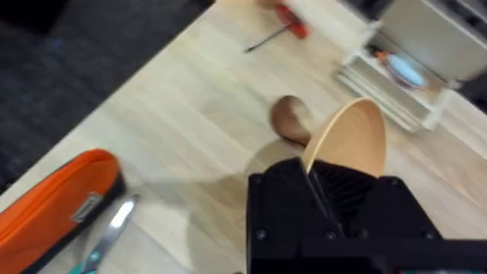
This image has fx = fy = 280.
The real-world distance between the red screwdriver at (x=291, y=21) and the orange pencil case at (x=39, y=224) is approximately 49.2 centimetres.
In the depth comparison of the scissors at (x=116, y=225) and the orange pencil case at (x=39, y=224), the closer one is the orange pencil case.
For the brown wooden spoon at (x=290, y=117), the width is 6.6 centimetres.
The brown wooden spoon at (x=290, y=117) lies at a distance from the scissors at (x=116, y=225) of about 30.9 centimetres.
